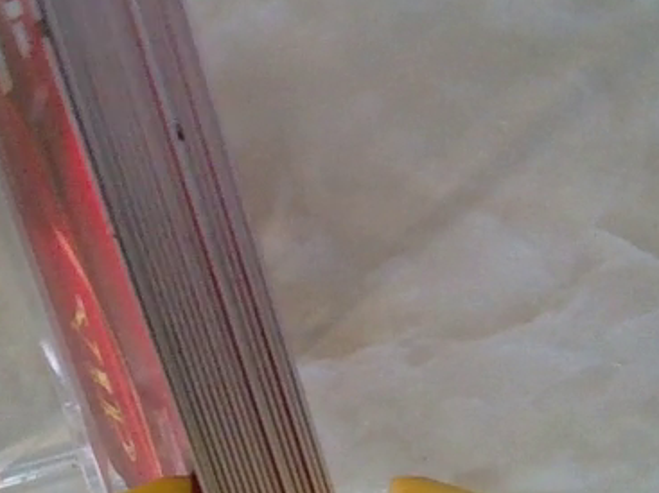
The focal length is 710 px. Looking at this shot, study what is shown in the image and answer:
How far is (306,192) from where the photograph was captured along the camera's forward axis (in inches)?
6.37

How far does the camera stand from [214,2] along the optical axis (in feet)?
0.503

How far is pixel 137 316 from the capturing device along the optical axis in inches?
3.27

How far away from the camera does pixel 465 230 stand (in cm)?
16.5

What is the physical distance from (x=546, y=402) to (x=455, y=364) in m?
0.025

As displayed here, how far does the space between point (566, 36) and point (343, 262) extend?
7.0 cm

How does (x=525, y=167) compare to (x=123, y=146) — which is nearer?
(x=123, y=146)

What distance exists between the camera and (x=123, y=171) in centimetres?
7.9

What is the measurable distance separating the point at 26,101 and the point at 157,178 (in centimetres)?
2.4

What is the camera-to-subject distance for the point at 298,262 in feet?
0.541

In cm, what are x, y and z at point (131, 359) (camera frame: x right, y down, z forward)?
(-2.6, 1.5, 9.1)

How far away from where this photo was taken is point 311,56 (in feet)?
0.512

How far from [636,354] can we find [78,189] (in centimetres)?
14.0

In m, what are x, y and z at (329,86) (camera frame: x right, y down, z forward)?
(0.000, -0.036, 0.158)

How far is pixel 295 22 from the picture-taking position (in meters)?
0.155

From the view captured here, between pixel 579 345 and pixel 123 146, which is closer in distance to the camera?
pixel 123 146

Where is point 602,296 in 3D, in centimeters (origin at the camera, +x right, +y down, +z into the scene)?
(6.4, 1.2, 16.9)

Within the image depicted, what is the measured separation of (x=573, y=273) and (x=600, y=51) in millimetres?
50

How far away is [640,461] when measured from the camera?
178 millimetres

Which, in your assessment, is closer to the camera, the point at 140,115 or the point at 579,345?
the point at 140,115
